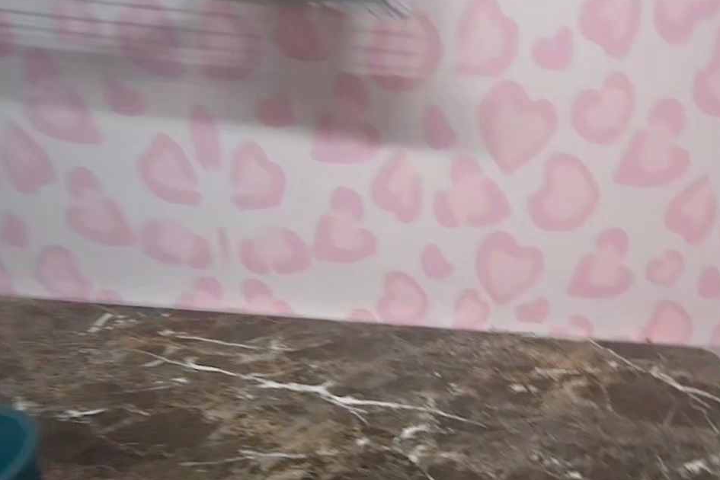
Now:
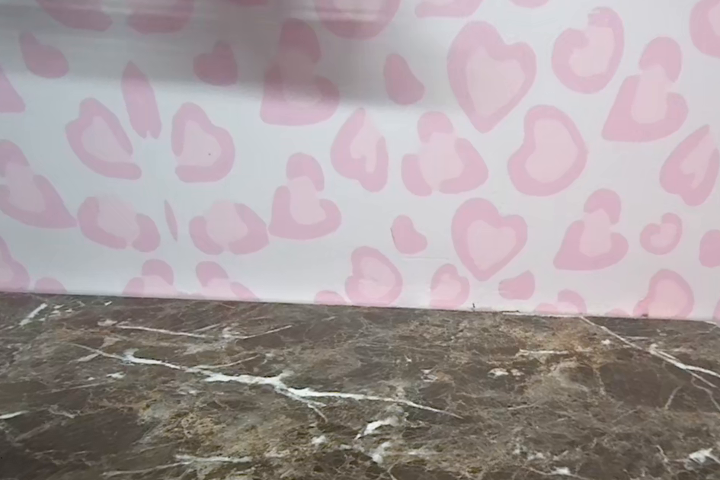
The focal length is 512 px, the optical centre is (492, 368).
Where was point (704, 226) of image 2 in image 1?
[703, 263]
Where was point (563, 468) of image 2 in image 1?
[575, 473]
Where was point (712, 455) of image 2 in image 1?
[704, 466]
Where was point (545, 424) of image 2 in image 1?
[559, 435]
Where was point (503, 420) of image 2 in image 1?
[522, 429]
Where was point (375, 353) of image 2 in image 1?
[407, 368]
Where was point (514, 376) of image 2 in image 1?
[531, 392]
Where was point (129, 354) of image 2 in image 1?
[190, 361]
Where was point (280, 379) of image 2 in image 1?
[324, 388]
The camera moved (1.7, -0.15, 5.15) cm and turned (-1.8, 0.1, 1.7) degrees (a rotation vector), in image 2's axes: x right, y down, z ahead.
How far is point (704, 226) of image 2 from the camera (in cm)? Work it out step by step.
Match in image 1: (703, 263)
Lens distortion: small, but non-square pixels can throw off triangulation
Depth ≈ 49.6 cm
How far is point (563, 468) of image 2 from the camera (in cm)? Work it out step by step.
Match in image 1: (575, 473)
Lens distortion: small, but non-square pixels can throw off triangulation
Depth ≈ 32.8 cm
